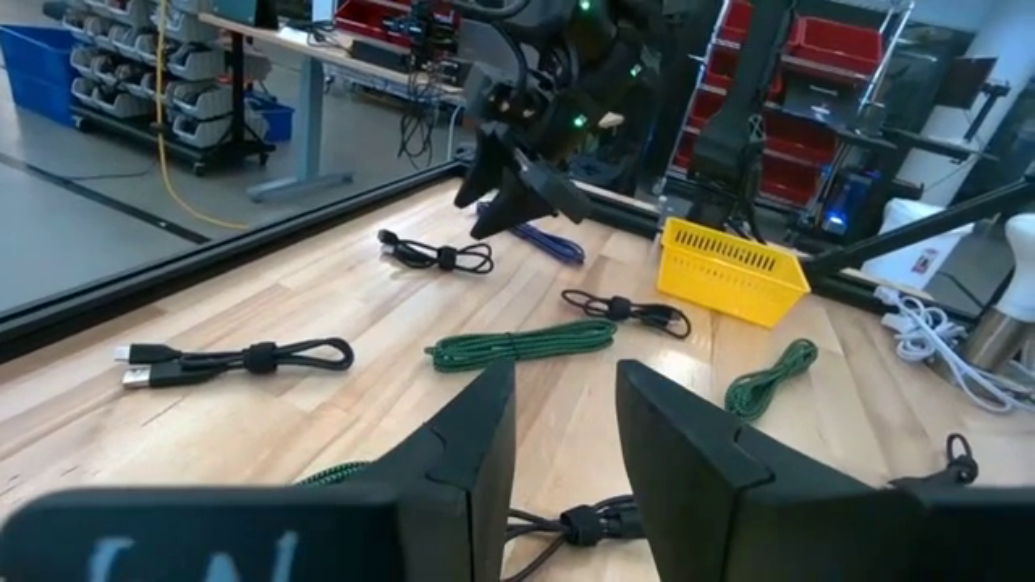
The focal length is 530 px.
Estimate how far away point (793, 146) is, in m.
3.852
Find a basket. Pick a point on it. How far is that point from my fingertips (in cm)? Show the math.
Where the fingertips would meet: pixel (570, 387), depth ≈ 11.0 cm
Basket: pixel (735, 275), depth ≈ 53.4 cm
Forward = object depth - fingertip depth = 53.4 - 11.0 = 42.4 cm
Right of the fingertips ≈ 20.8 cm
Down from the fingertips ≈ -4.0 cm
Distance = sqrt(forward^2 + right^2 + down^2) = sqrt(42.4^2 + 20.8^2 + (-4.0)^2) = 47.4 cm
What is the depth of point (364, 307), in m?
0.416
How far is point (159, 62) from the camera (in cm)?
244.0
